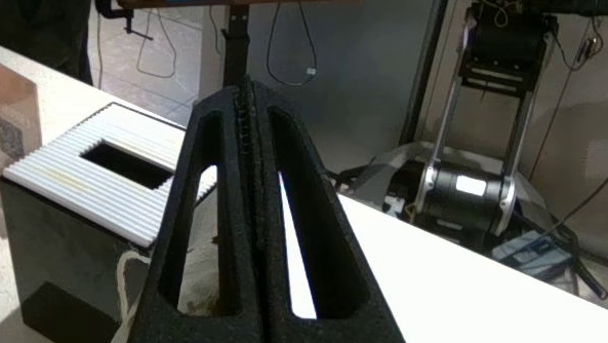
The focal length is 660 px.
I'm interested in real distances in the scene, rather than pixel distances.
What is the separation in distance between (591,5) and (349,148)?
794 millimetres

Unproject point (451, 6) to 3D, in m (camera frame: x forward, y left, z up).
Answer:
(1.558, -0.326, 0.375)

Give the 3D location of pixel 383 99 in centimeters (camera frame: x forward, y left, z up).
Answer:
(175.9, -19.6, 18.8)

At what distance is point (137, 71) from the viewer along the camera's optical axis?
2373mm

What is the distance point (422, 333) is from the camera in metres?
0.60

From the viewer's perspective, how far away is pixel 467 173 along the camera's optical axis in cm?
134.0

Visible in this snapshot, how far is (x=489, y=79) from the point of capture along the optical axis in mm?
1330

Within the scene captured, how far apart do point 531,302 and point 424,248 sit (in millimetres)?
104

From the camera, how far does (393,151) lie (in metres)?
1.78

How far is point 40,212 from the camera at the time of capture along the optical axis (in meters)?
0.44

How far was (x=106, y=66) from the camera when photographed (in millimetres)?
2394

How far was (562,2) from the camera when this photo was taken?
1.27 meters

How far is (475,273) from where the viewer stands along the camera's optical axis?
66.9 cm

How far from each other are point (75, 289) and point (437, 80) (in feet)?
4.33

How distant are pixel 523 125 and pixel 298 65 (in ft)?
2.25

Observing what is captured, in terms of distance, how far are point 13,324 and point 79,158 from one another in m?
0.17

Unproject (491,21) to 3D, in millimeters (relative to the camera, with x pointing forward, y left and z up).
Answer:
(1307, -345, 285)
